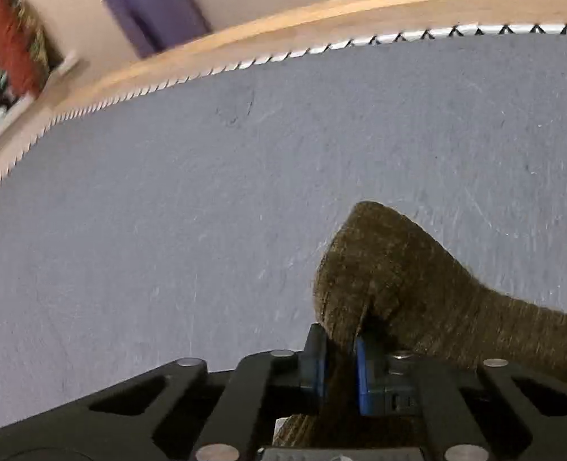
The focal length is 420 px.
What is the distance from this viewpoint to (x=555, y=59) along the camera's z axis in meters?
0.292

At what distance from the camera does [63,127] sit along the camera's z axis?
3.485 ft

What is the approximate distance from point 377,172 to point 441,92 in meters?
0.107

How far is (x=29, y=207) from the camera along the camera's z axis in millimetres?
725

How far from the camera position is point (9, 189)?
3.105 feet

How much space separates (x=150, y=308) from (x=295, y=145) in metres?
0.192

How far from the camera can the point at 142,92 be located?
83.0cm

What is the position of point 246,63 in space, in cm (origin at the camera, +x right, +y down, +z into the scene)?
(-6.4, -26.0, 62.5)

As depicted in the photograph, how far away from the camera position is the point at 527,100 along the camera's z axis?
274mm

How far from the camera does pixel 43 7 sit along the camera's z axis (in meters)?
1.086

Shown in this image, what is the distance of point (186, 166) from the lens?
1.529ft

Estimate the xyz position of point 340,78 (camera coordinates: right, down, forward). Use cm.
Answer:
(5.9, -16.7, 44.0)

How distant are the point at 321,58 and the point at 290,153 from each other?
207 millimetres

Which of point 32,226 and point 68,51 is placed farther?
point 68,51

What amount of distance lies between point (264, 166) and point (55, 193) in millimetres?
499

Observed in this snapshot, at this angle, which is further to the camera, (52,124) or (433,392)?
(52,124)
